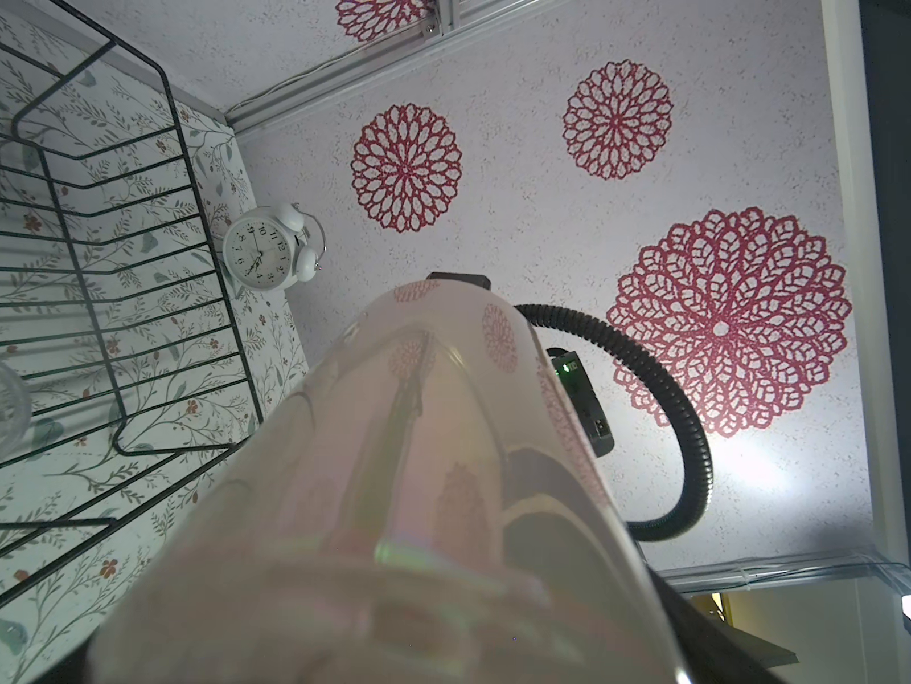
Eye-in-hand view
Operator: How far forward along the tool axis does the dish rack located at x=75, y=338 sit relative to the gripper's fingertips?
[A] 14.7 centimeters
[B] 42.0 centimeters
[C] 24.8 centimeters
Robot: [C]
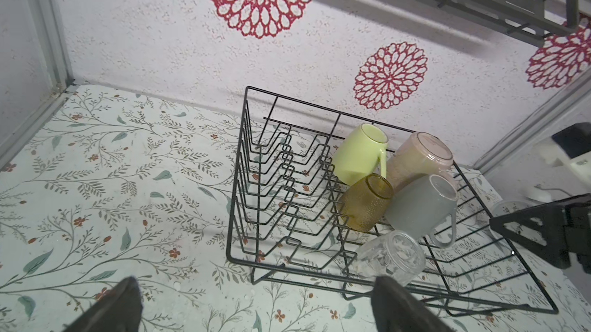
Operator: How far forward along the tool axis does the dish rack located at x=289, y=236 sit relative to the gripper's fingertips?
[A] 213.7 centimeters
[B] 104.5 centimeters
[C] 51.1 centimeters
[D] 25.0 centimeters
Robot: [D]
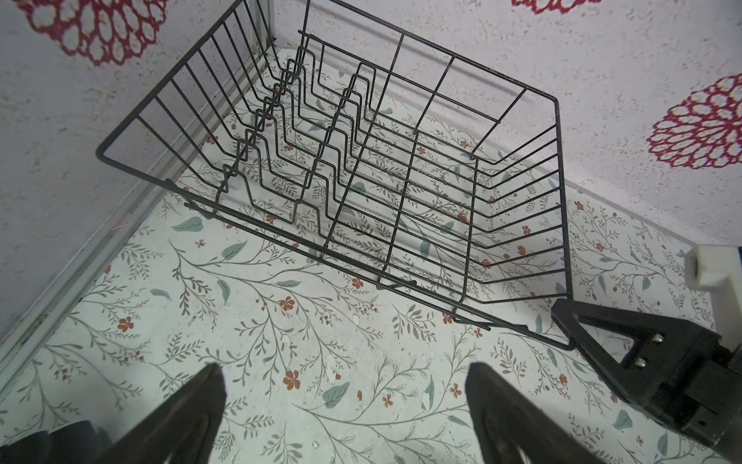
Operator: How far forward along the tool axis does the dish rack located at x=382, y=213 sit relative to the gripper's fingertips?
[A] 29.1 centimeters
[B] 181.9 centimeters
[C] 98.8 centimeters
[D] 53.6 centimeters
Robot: [A]
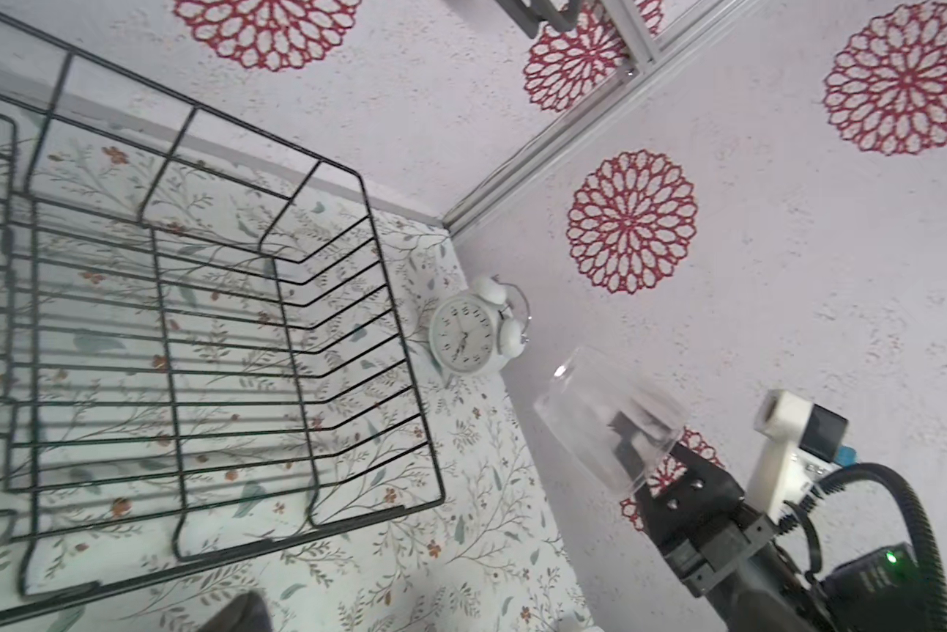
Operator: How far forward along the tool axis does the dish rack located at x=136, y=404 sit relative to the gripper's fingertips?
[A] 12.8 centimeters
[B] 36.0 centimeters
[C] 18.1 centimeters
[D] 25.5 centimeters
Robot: [D]
